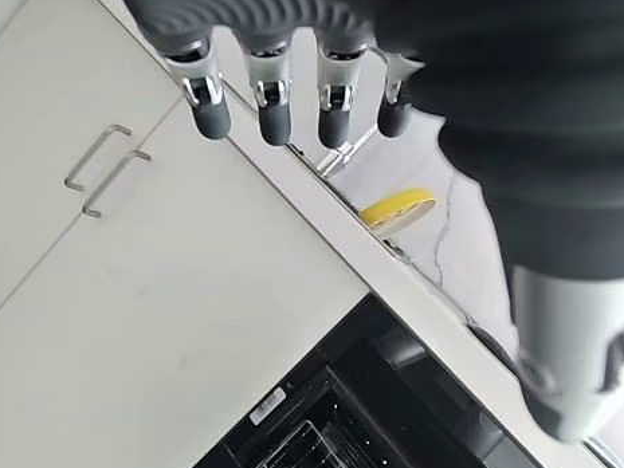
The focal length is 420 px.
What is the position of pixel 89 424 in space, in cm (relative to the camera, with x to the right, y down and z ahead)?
(-31.9, 27.4, 63.3)

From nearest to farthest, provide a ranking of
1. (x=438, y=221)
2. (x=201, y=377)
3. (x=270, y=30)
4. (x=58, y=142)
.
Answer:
(x=270, y=30) → (x=201, y=377) → (x=58, y=142) → (x=438, y=221)

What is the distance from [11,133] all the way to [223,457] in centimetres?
65.0

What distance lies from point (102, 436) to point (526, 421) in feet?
1.83

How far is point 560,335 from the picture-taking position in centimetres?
6.9

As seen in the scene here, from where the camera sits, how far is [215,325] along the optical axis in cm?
57.9

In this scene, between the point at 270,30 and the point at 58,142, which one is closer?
the point at 270,30

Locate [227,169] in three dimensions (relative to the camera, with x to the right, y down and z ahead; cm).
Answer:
(-11.9, -9.1, 59.7)

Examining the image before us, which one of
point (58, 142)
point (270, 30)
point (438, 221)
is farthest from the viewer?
point (438, 221)

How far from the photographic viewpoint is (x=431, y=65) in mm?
61

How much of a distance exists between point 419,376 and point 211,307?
0.29 meters

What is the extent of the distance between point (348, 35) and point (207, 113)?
71 mm

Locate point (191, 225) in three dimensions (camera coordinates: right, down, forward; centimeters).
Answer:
(-17.2, -1.2, 60.9)

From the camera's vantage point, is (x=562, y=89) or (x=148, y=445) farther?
(x=148, y=445)

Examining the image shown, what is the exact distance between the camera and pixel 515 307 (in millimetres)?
74

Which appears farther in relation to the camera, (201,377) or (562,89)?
(201,377)

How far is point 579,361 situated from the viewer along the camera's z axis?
0.226ft

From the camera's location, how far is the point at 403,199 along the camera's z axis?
0.63 metres

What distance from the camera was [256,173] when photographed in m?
0.58

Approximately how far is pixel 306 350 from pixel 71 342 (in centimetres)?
37.8

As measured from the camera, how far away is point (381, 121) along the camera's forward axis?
7.36 inches

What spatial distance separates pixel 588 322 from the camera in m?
0.06
